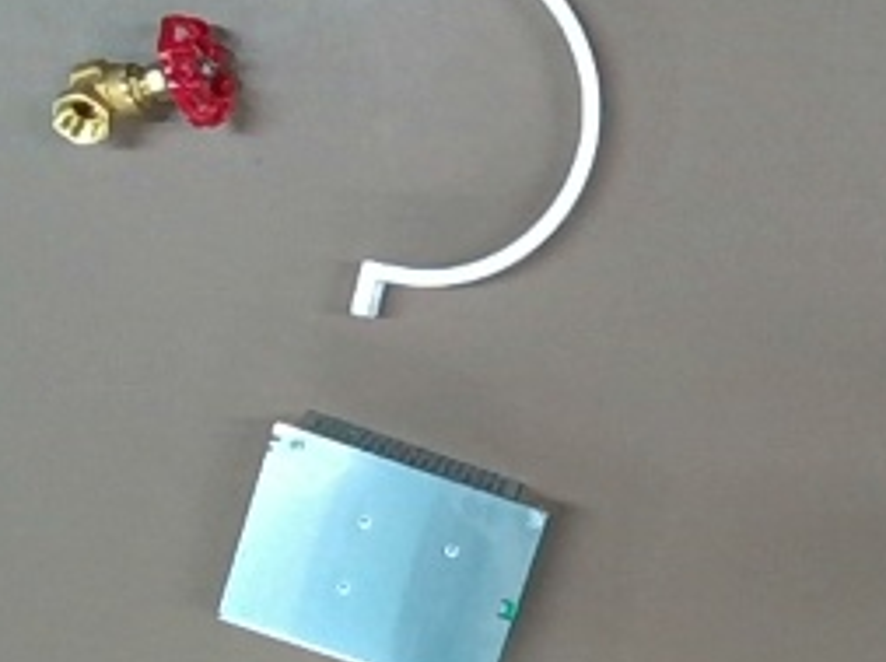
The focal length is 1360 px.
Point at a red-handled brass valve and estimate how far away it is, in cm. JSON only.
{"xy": [190, 71], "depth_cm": 58.5}
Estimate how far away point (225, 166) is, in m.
0.64
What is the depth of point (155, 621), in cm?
66.4
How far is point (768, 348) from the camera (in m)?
0.64
